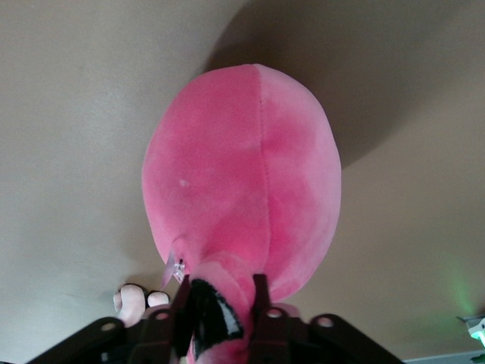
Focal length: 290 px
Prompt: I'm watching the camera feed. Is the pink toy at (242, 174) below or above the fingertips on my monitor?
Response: above

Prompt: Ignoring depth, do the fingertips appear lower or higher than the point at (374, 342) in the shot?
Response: higher

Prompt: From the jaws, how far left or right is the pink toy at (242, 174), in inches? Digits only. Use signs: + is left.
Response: -0.4

